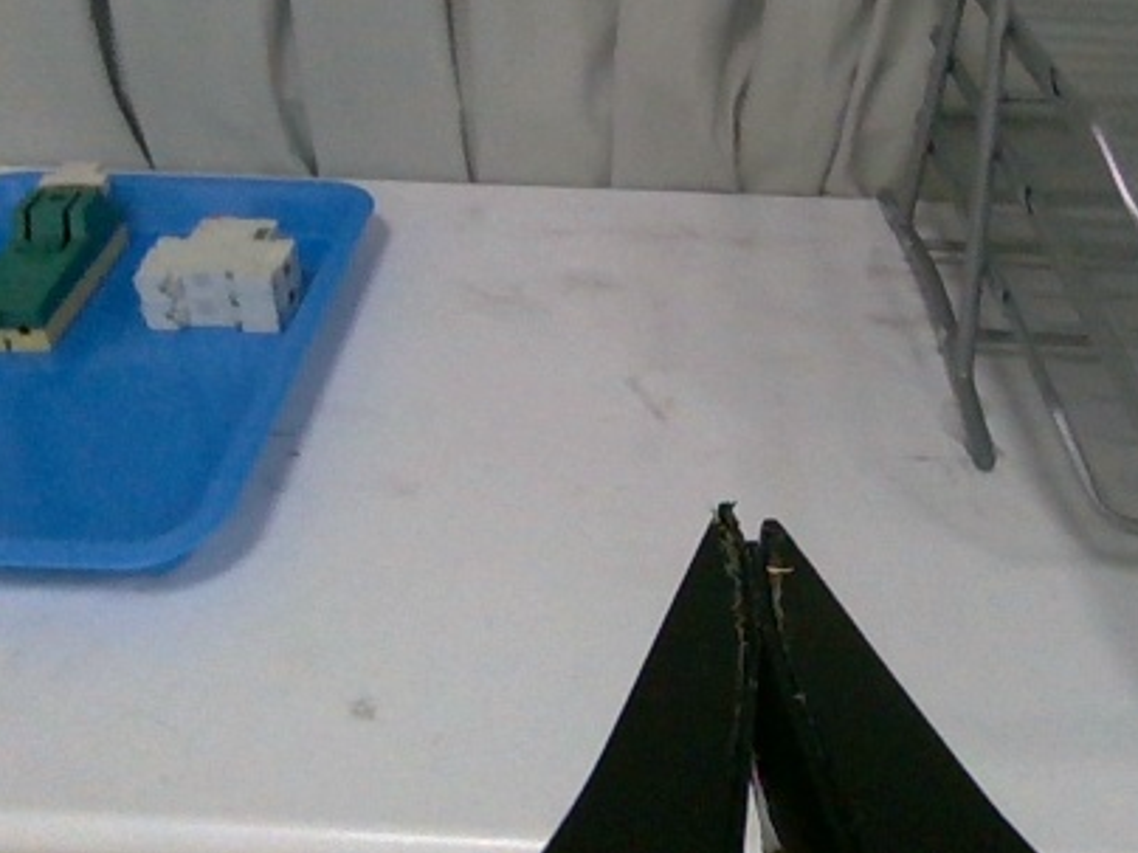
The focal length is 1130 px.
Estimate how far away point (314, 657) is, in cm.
43.5
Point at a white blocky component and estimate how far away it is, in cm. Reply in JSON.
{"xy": [229, 271], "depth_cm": 61.1}
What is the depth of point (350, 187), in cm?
70.4
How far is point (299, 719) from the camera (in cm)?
41.0
